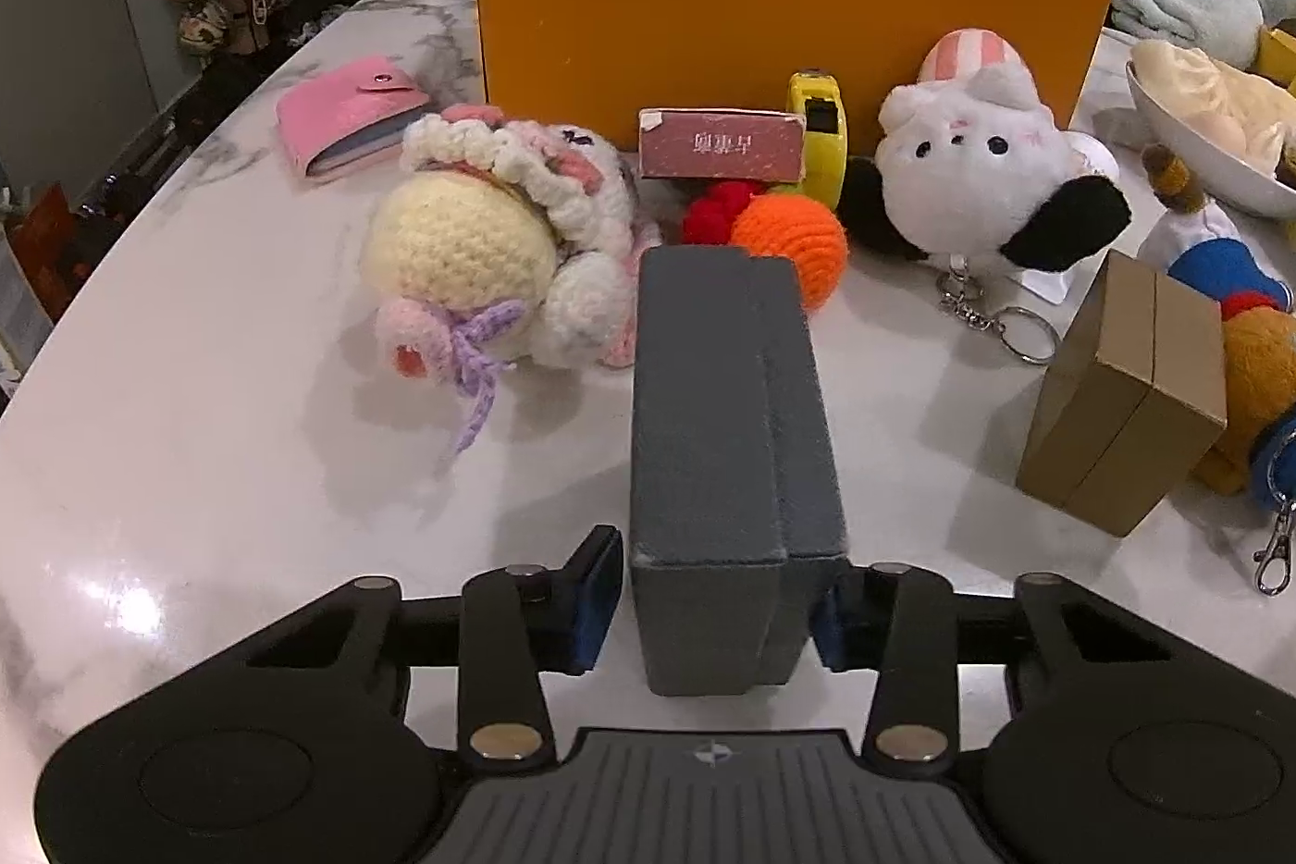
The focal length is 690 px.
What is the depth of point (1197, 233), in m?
0.209
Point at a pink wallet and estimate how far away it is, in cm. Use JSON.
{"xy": [343, 117], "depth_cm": 29.4}
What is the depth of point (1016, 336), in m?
0.243
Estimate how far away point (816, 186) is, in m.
0.251
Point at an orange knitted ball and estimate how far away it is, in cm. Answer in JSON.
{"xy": [801, 230], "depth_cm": 21.3}
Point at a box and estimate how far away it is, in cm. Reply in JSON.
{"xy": [1129, 410], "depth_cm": 15.7}
